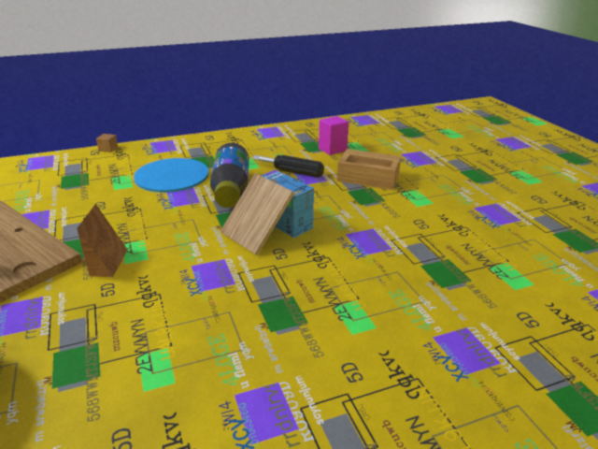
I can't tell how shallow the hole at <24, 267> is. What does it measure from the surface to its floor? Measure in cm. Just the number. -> 0.4
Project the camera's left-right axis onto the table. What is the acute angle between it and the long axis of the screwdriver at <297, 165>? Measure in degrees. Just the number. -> 23
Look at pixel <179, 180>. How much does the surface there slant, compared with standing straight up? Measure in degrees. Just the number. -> 90
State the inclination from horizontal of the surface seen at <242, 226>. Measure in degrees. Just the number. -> 45
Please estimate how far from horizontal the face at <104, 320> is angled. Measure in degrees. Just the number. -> 0
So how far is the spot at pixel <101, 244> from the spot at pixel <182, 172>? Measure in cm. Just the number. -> 22.0
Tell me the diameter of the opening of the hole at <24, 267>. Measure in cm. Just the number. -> 2.1
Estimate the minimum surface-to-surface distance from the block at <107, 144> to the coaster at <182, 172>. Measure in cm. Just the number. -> 8.3
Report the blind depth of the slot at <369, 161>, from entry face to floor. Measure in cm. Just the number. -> 1.0
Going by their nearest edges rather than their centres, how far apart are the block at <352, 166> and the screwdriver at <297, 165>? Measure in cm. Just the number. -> 2.1
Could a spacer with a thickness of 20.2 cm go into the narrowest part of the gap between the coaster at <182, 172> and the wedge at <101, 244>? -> no
